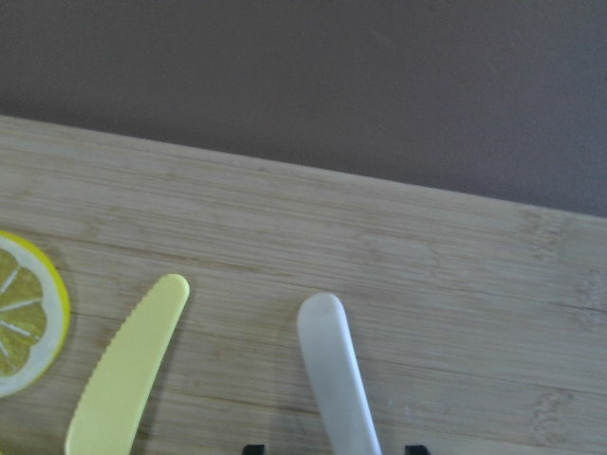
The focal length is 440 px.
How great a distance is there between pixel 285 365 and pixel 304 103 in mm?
98

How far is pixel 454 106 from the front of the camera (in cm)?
17.2

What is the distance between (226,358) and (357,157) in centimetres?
8.9

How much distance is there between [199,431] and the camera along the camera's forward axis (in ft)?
0.514

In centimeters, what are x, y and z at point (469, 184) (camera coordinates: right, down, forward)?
(6.5, -1.8, 17.3)

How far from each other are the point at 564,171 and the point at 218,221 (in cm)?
13.6

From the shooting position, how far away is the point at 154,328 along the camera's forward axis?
5.98 inches

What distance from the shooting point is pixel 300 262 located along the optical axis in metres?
0.157

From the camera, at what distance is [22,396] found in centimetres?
15.3

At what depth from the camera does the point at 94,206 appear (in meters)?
0.152

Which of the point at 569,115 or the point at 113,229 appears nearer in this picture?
the point at 113,229

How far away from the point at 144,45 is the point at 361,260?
11.4 cm

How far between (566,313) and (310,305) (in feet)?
0.311

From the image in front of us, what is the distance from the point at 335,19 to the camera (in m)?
0.168

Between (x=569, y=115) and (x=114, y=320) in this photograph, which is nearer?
(x=114, y=320)

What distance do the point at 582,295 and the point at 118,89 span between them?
189 mm

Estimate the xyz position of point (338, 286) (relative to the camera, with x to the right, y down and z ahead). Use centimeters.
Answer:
(1.2, 2.0, 15.8)

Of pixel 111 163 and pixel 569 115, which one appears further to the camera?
pixel 569 115

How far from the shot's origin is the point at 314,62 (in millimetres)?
168

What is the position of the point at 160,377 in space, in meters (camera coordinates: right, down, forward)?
(-0.050, 0.052, 0.155)

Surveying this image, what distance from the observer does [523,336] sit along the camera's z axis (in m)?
0.162
